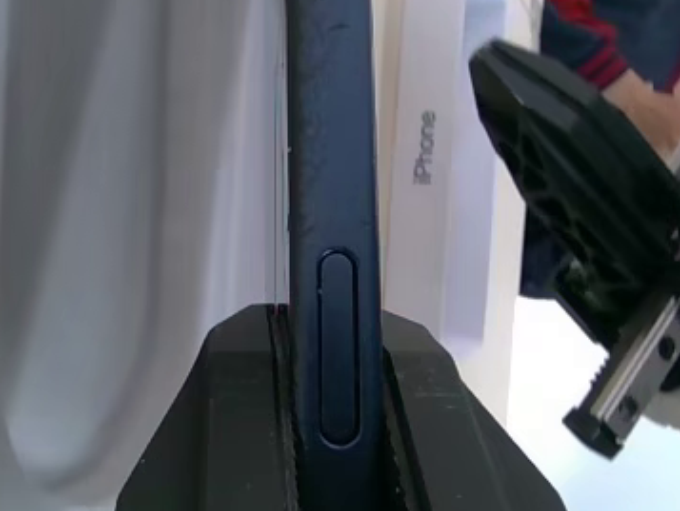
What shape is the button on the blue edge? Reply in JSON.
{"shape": "long rounded oval"}
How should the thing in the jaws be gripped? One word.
Gently
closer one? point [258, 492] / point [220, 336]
point [258, 492]
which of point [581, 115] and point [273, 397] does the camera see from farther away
point [581, 115]
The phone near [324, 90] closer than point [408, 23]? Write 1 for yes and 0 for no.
1
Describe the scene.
Black gripper jaws hold a dark blue, slim object with a long button on its edge. Behind it is a white box with lettering on its side, and a pale, smooth surface fills the left. On the right are another black mechanical device and part of a person.
